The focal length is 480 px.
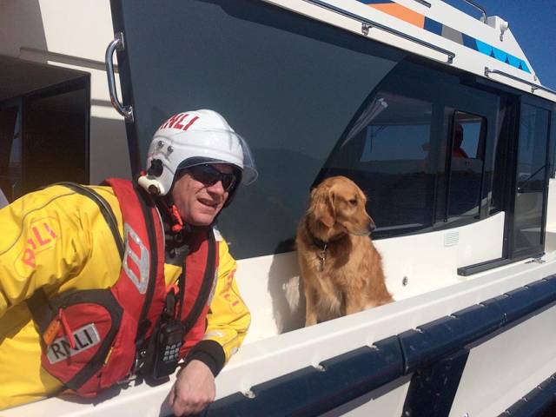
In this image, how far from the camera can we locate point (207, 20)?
2.09 m

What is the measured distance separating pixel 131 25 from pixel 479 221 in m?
3.11

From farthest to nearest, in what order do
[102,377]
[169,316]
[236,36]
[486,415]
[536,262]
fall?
1. [536,262]
2. [486,415]
3. [236,36]
4. [169,316]
5. [102,377]

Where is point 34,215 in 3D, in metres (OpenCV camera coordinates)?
(-0.62, 0.02, 1.23)

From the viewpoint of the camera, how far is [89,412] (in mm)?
1265

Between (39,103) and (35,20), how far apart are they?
39.9 inches

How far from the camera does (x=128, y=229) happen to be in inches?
54.6

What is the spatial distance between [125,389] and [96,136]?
1218mm

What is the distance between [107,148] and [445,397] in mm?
1994

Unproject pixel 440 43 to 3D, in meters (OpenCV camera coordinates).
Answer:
(1.09, -1.11, 3.25)

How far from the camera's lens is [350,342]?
6.46 feet

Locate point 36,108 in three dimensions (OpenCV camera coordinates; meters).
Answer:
(-1.45, -0.60, 2.91)

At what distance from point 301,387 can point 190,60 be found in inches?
54.0

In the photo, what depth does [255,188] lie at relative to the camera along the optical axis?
2.36 metres

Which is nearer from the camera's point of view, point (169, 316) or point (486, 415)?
point (169, 316)

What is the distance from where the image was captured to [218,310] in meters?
1.74

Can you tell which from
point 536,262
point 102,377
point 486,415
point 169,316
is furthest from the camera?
point 536,262

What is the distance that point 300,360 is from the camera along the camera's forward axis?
1.78m

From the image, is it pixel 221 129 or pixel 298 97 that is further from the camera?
pixel 298 97

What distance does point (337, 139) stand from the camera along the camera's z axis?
8.89 ft

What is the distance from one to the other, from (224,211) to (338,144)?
2.80 ft

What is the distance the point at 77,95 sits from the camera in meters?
2.51

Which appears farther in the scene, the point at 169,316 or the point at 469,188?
the point at 469,188
